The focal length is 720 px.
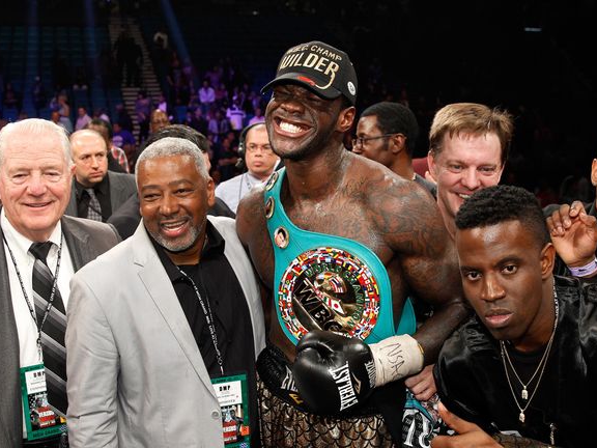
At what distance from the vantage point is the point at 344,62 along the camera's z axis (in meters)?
2.25

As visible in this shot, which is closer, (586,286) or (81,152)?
(586,286)

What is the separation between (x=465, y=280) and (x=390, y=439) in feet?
1.94

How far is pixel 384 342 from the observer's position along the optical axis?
210 centimetres

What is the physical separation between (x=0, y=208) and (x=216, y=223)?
706 mm

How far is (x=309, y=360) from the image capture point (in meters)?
1.98

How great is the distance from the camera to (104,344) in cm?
196

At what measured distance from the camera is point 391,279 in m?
2.20

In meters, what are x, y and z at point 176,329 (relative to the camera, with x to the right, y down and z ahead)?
(-0.34, 0.30, 2.03)

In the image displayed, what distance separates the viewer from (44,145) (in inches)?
88.2

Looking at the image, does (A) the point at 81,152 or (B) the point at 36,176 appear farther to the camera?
(A) the point at 81,152

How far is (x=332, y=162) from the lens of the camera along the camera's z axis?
88.6 inches

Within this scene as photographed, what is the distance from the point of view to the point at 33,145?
7.31 feet

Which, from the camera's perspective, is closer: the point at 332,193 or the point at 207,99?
the point at 332,193

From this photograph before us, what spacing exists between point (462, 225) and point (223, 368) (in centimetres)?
82

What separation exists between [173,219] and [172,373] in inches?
17.5

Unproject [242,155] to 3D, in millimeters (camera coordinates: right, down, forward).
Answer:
(-466, -568, 5954)

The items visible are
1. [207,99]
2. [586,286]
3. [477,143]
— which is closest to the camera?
[586,286]

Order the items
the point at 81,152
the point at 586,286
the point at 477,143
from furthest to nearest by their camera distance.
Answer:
the point at 81,152, the point at 477,143, the point at 586,286

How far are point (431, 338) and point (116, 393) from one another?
3.07 ft

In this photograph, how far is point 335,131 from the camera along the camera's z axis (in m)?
2.25

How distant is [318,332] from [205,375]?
0.34 meters

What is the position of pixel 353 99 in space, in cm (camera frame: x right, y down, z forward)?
(17, -39, 223)
